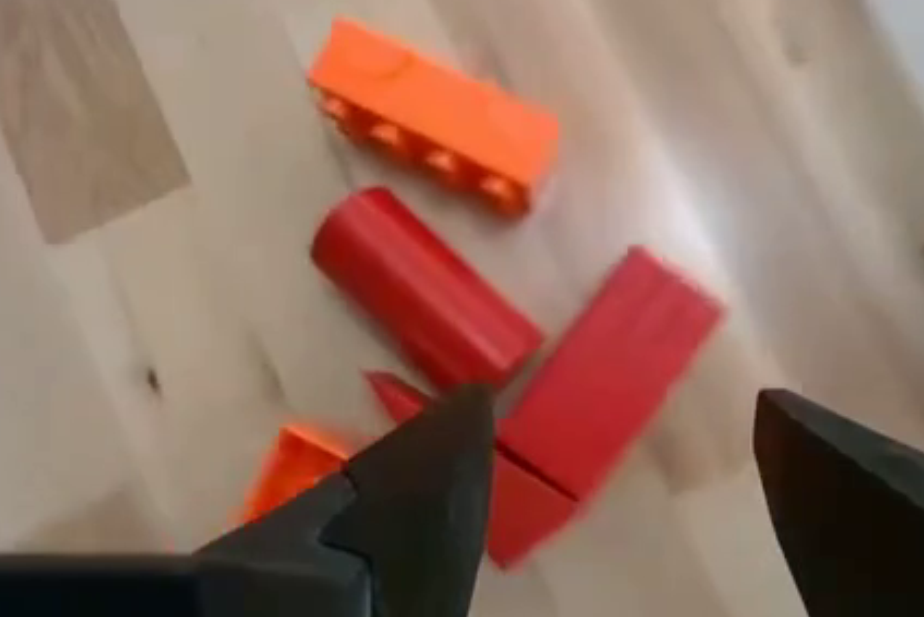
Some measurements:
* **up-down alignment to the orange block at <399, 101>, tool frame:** 3.7 cm up
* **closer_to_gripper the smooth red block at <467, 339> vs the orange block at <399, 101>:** the smooth red block
